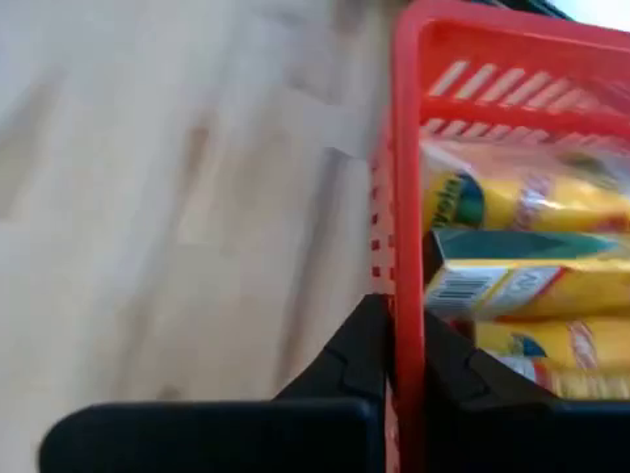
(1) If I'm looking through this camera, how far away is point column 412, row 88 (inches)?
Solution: about 3.4 inches
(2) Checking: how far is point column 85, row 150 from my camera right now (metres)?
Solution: about 0.289 metres
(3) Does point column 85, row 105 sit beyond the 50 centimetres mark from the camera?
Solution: no
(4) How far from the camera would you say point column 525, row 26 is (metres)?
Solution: about 0.097 metres
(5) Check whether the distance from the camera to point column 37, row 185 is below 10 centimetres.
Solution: no
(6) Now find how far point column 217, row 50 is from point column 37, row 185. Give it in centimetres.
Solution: about 16.1 centimetres
